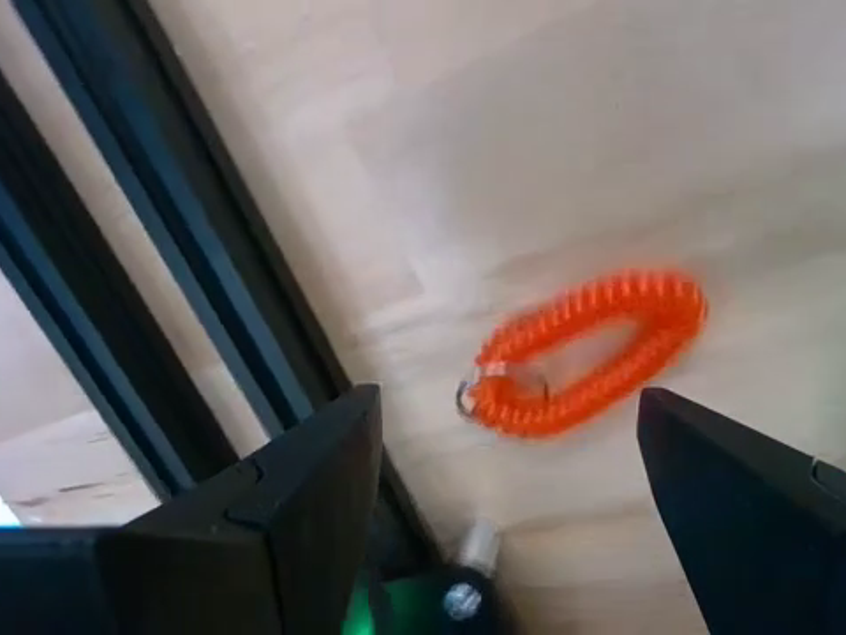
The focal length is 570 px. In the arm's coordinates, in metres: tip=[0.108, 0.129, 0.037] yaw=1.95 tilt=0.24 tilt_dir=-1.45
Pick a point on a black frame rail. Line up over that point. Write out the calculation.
Black frame rail: pixel (108, 290)
Where the gripper would land: (531, 355)
Error right in the picture ≈ -0.127 m
Error up in the picture ≈ 0.010 m
Picture right, in the arm's axes = (cos(yaw), sin(yaw)) = (cos(1.95), sin(1.95)) = (-0.370, 0.929)
Picture up, in the arm's axes = (-sin(yaw), cos(yaw)) = (-0.929, -0.370)
Move = error right * picture right + error up * picture up = -0.127 * (-0.370, 0.929) + 0.010 * (-0.929, -0.370) = (0.038, -0.122) m
Goal = tip + move = (0.108, 0.129) + (0.038, -0.122) = (0.146, 0.007) m
Distance to move = sqrt(0.038^2 + (-0.122)^2) = 0.128 m
Lined up before the move (within 0.02 m)? 0.128 >= 0.02, so no
